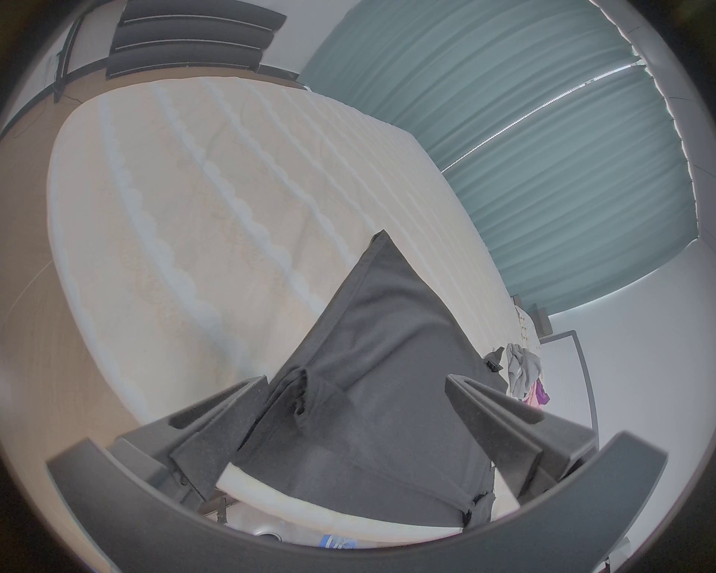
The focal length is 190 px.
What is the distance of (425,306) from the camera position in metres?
0.29

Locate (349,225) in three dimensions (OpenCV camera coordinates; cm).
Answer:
(-1.1, -7.8, 24.1)

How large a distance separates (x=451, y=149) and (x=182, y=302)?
1730mm

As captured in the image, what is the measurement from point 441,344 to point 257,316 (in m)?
0.27

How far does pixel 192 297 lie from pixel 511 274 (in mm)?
2053

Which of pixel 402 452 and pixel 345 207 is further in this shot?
pixel 345 207

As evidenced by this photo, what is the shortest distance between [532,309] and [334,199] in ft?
7.41

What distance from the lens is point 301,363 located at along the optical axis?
5.65 inches

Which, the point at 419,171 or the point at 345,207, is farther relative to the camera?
the point at 419,171

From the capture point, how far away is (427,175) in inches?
28.07

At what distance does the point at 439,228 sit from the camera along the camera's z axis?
50.3 centimetres

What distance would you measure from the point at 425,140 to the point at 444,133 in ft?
0.52

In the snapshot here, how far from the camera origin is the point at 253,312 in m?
0.13

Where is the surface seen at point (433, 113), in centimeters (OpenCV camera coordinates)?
(56.8, -130.1, 109.3)

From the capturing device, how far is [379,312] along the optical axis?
217mm

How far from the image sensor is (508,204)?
3.923ft

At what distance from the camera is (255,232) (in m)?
0.15

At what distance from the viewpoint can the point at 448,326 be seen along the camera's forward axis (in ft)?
1.04

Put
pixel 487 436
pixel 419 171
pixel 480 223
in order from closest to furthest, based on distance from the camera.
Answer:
pixel 487 436, pixel 419 171, pixel 480 223

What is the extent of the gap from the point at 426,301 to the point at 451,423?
19.6 centimetres

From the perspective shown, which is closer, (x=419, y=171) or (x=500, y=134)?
(x=419, y=171)

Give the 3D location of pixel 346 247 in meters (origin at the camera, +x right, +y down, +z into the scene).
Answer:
(-0.013, -0.046, 0.224)

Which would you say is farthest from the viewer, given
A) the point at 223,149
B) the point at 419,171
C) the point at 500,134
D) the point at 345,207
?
the point at 500,134
